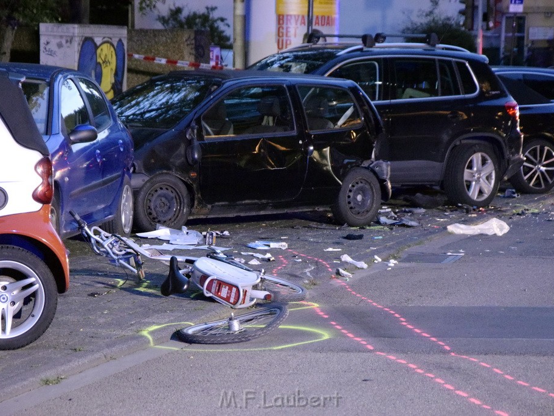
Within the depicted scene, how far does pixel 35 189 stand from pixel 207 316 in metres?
2.18

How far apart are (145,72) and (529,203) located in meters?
14.5

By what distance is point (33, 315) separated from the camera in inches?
445

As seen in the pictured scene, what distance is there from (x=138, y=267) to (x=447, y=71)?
10518 mm

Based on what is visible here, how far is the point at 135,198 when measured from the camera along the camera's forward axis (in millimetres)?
18658

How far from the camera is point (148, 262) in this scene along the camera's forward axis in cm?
1628

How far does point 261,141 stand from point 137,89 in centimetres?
266

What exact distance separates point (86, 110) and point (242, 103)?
364cm

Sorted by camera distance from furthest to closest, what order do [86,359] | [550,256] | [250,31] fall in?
1. [250,31]
2. [550,256]
3. [86,359]

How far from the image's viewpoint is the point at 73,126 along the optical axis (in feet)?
50.1

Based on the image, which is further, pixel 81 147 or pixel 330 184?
pixel 330 184

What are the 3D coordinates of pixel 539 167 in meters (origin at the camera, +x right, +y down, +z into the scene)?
(4.03, -0.62, 28.01)

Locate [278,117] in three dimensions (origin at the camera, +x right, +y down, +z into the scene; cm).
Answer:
(2, -98, 1984)

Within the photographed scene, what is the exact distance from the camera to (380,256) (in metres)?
18.2

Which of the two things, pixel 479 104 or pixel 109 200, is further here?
pixel 479 104

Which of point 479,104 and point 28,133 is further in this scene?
point 479,104

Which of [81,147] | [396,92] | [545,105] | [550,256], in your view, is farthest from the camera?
[545,105]

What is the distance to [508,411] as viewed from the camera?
31.3 feet

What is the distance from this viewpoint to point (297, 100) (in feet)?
65.6

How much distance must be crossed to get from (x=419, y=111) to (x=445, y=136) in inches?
25.3

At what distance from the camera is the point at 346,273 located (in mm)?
16343

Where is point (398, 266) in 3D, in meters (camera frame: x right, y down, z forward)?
(1.16, 0.56, 17.44)

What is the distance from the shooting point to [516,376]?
10.7 meters
